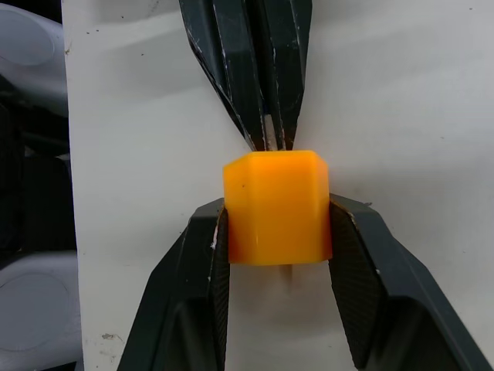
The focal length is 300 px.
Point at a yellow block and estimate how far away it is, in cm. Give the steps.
Position in the image: (276, 189)
Opposite edges: (275, 151), (279, 263)
Apparent size = sqrt((279 - 275)^2 + (263 - 151)^2) = 112 px
Physical size ≈ 2.9 cm
Distance = focal length * physical size / apparent size = 300 * 2.9 / 112 = 7.8 cm
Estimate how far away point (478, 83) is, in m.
0.104
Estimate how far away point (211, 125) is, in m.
0.109
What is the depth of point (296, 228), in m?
0.077
